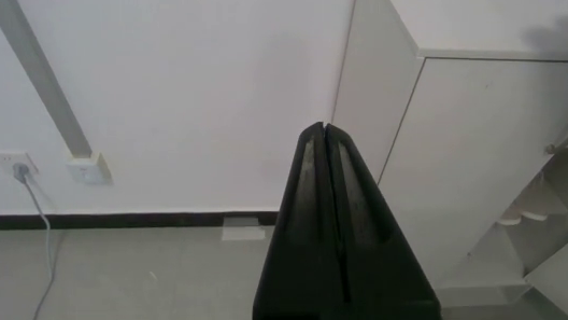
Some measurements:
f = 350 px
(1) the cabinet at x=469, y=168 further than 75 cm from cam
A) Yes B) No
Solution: B)
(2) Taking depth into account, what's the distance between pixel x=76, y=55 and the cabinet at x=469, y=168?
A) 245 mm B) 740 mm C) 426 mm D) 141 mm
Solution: B)
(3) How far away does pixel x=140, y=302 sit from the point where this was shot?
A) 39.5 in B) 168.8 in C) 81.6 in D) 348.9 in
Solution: A)
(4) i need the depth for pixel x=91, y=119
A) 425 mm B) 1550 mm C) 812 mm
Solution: C)
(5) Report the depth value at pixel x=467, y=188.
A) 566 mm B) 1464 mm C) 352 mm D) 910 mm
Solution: A)
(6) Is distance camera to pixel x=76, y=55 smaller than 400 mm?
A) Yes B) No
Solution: B)
